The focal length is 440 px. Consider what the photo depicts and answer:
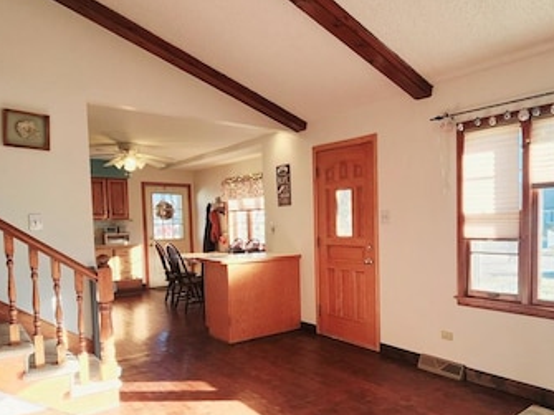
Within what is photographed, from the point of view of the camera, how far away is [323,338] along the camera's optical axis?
15.3 ft

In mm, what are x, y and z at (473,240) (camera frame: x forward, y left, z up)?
(3209, -1535, -255)

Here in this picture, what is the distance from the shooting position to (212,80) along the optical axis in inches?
181

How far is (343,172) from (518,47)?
204 centimetres

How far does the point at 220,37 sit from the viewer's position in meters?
3.92

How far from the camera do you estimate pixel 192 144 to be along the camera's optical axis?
6571 millimetres

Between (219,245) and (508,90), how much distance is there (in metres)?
6.04

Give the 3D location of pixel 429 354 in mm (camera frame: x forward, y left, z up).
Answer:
(3486, -1289, -1249)

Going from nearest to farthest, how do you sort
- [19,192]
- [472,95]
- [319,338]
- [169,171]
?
[472,95] < [19,192] < [319,338] < [169,171]

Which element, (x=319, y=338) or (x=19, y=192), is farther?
(x=319, y=338)

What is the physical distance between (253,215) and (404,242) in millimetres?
4430

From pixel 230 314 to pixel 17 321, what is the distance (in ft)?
5.95

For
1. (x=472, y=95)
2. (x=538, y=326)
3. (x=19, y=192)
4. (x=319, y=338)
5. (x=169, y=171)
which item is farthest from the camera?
(x=169, y=171)

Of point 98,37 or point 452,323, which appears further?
point 98,37

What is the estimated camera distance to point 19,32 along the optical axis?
12.9ft

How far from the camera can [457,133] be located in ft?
10.8

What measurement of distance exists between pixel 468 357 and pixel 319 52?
2686 mm

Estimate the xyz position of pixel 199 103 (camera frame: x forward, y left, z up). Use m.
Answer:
(4.64, 0.67, 0.97)

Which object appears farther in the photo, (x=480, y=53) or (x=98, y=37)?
(x=98, y=37)

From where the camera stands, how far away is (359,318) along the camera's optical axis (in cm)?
423

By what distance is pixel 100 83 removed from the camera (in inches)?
164

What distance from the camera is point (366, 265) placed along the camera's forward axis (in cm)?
416

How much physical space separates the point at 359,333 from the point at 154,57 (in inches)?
124
